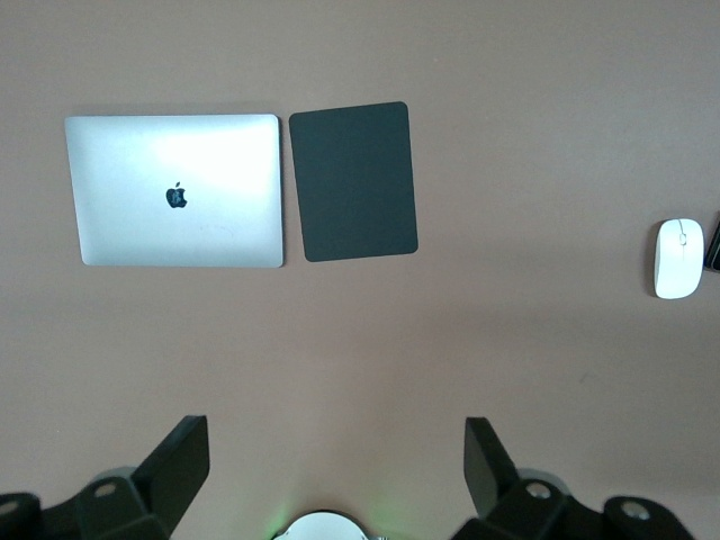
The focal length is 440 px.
Let me know whether pixel (564, 241) is farther from the camera than 1m. Answer yes or no.
no

What is the depth value of the dark grey mat located at (353, 181)?
0.61m

I'm wondering how far the closed silver laptop located at (173, 206) is from the mouse located at (680, 257).
0.71m

what is distance of the mouse located at (680, 257) to the camera
0.59m

Who's closer to the camera, pixel (79, 342) or pixel (496, 89)?
pixel (496, 89)

How far away does the closed silver laptop located at (173, 206) sit from the point where this was shot?
0.62m

Checking: how far is pixel (272, 60) from my camera right now?
0.58m

